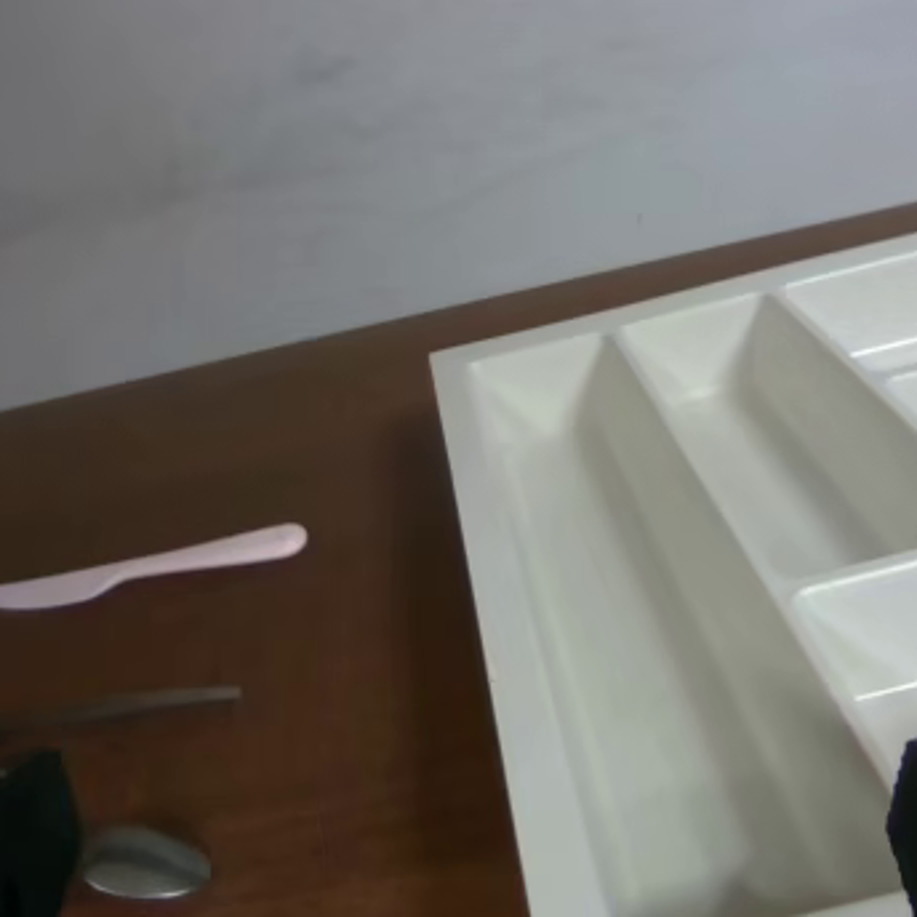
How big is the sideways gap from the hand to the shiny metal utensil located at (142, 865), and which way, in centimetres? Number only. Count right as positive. -11.3
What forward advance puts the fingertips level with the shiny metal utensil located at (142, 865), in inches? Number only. 4.9
